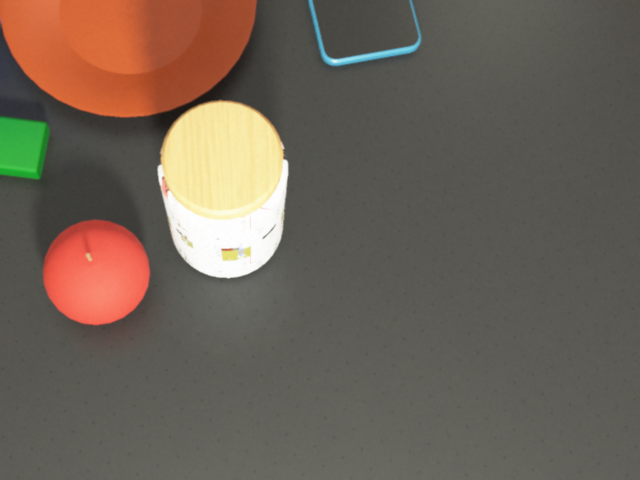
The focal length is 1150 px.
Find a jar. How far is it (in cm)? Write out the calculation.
Location: (224, 187)
Endpoints: (161, 189), (285, 189)
Apparent span = 285 - 161 = 124 px
True span ≈ 7.4 cm
Distance = focal length * true span / apparent span = 1150 * 7.4 / 124 = 68.6 cm
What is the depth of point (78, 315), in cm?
73.9
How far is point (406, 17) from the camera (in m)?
0.850
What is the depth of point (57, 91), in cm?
80.6
